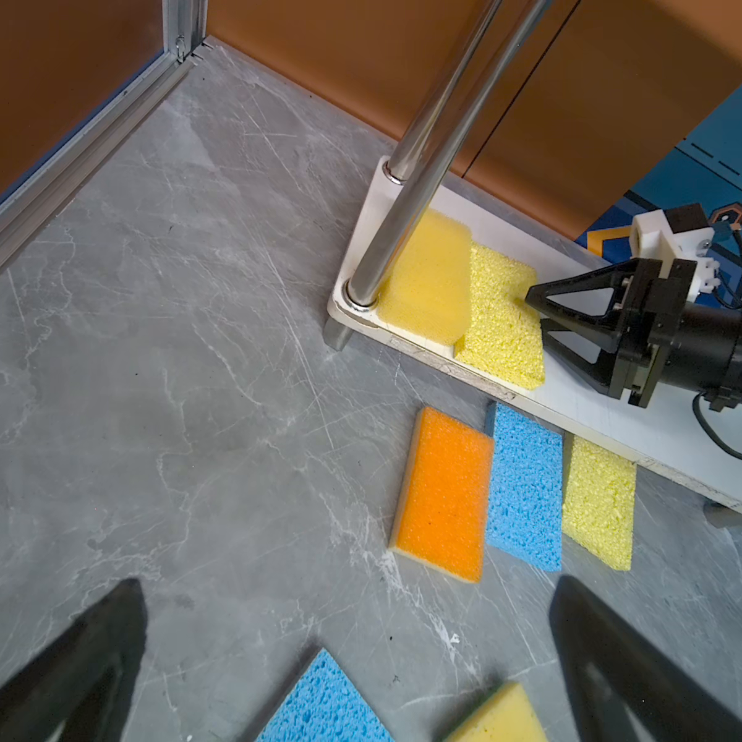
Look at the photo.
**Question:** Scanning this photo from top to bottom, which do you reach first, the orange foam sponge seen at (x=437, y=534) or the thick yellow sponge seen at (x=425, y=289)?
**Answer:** the thick yellow sponge

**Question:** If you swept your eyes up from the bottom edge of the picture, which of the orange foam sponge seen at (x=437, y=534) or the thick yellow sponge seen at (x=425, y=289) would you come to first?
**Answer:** the orange foam sponge

